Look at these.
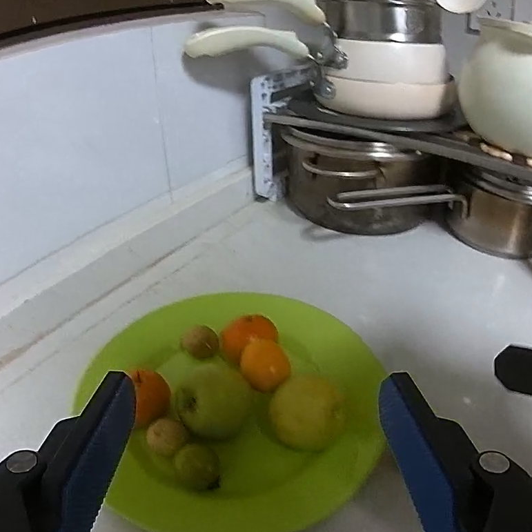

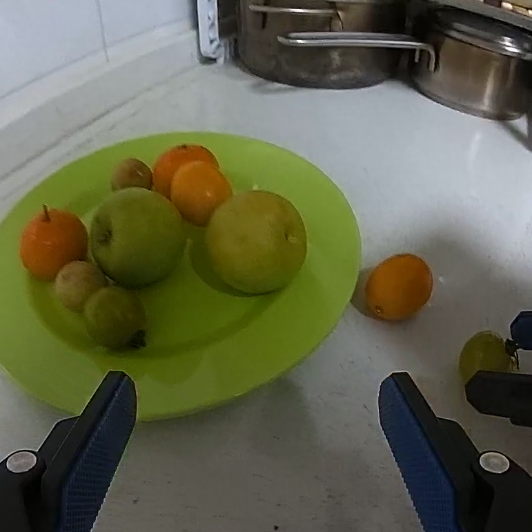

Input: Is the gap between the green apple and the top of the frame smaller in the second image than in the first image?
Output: yes
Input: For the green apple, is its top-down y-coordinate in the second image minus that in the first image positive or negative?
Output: negative
